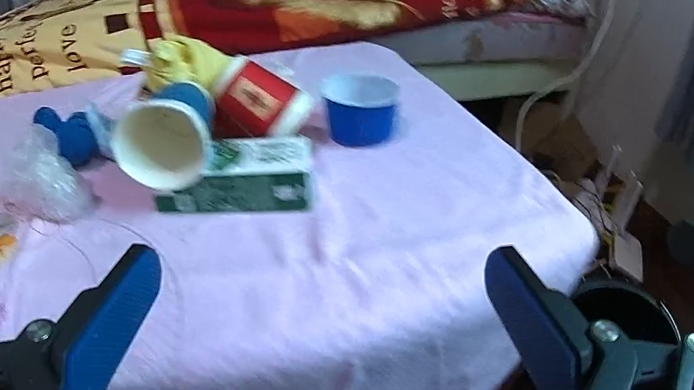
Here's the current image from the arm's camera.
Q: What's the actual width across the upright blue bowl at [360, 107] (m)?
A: 0.069 metres.
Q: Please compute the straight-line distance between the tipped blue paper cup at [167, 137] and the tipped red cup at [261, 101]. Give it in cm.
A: 9.7 centimetres.
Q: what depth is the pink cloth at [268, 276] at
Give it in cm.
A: 24.4 centimetres.
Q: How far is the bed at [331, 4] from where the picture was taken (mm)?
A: 694 millimetres.
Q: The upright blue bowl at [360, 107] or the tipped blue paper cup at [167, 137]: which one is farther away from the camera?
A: The upright blue bowl.
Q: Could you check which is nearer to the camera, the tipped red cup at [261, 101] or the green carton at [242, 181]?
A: The green carton.
